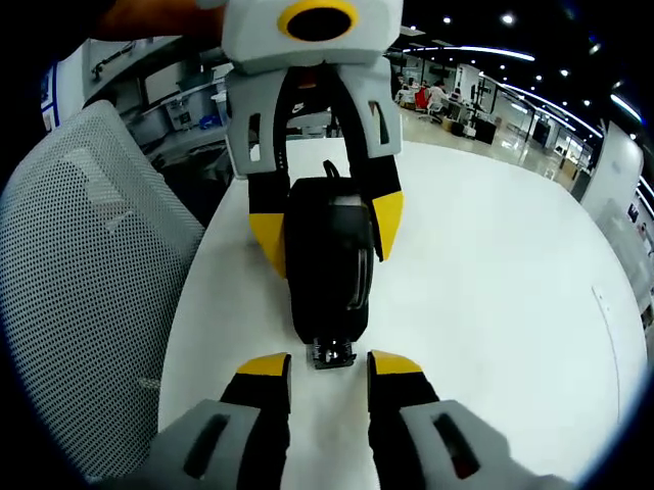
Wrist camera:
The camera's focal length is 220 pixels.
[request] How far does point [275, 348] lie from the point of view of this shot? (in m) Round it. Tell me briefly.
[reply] The depth at point [275, 348] is 0.13 meters.
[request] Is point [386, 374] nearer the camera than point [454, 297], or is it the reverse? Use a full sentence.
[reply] From the camera's viewpoint, the closer of point [386, 374] and point [454, 297] is point [386, 374].
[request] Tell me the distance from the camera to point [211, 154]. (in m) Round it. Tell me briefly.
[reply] Point [211, 154] is at a depth of 1.19 meters.
